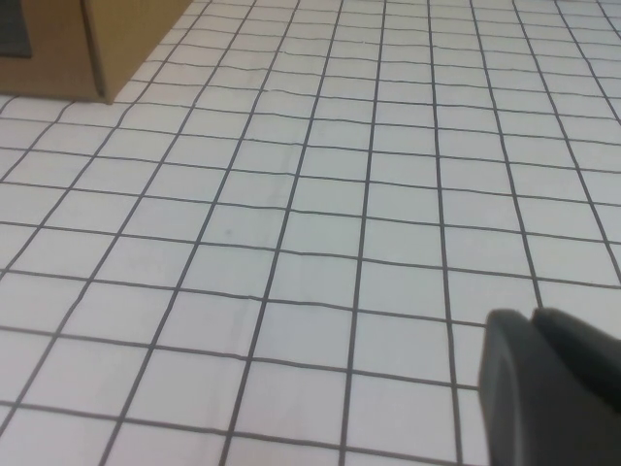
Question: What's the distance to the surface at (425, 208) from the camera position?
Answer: 0.332 m.

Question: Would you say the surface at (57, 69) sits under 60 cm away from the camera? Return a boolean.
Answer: True

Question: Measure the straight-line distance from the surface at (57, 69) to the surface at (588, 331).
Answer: 0.396 m.

